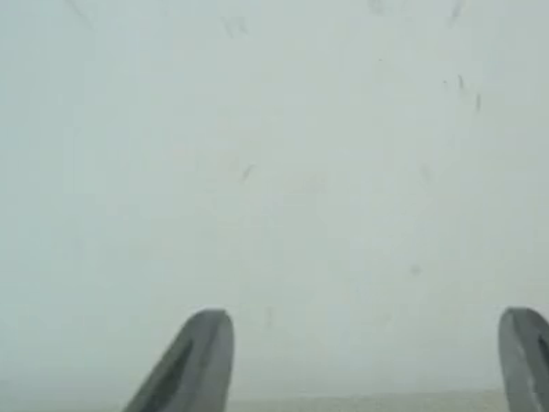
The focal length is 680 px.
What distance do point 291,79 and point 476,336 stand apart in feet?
0.994

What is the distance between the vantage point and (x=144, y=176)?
527 mm

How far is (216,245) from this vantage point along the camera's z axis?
1.822 feet

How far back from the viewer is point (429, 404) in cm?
47.1

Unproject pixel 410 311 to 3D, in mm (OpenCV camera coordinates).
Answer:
(120, 96, 606)

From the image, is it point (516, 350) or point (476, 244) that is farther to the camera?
point (476, 244)

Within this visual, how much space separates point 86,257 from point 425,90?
0.288 m

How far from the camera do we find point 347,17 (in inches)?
19.86

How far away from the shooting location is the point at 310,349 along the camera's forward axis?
60.4 cm

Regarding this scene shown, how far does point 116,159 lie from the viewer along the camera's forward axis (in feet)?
1.704

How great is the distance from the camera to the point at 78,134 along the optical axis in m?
0.510

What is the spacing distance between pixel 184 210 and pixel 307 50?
15.2cm

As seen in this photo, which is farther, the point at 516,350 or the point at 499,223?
the point at 499,223

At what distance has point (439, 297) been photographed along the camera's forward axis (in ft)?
1.991

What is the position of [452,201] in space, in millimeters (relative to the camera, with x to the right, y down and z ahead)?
(151, -4, 573)

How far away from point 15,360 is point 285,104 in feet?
0.945

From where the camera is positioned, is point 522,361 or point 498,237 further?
point 498,237

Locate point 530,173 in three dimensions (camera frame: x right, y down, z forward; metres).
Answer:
(0.220, -0.028, 0.574)

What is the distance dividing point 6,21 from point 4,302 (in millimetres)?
205

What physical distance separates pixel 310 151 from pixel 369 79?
0.235 ft

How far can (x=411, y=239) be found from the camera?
0.581 metres
